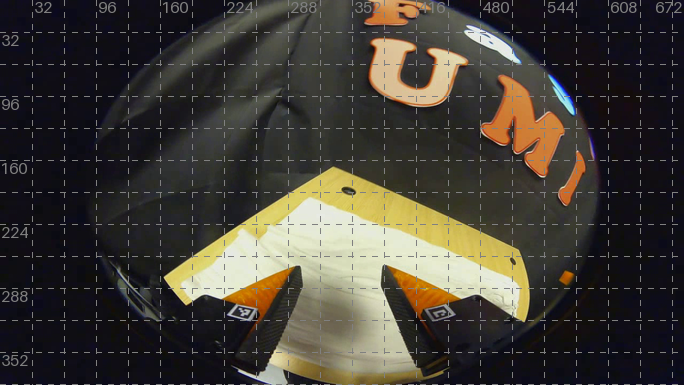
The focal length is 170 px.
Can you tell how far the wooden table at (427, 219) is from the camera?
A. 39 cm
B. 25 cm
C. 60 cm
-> C. 60 cm
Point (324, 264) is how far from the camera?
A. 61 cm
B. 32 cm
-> B. 32 cm
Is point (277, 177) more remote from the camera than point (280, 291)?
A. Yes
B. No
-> A. Yes
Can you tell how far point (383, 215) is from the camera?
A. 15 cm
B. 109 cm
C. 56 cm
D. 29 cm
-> C. 56 cm
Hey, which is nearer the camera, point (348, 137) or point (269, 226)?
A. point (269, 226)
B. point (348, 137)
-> A. point (269, 226)
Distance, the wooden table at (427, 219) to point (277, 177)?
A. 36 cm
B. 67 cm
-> B. 67 cm
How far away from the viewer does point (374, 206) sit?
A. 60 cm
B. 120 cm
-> A. 60 cm
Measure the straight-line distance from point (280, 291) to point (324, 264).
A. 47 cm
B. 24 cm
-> B. 24 cm
